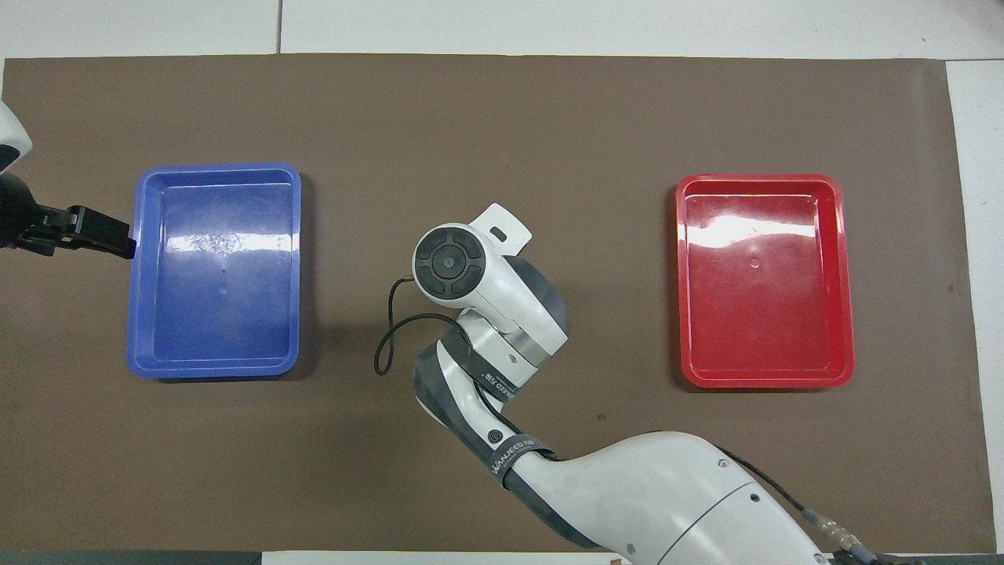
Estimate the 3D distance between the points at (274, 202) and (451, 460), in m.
0.500
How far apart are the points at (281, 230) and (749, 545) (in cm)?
77.5
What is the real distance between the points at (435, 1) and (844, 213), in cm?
75.4
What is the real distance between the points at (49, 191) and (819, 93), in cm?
127.8
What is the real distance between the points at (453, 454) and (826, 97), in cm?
84.0
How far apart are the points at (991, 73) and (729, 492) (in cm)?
97.3
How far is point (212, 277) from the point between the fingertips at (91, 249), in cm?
27.5
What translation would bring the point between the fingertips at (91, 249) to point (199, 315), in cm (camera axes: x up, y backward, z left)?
-8.9, -26.7, 3.4
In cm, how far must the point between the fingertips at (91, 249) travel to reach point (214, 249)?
28.4
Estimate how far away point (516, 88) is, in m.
0.896
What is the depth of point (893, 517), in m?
0.812
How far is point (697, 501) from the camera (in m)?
0.372
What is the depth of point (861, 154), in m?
0.883
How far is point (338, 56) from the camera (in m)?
0.896
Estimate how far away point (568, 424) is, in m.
0.837
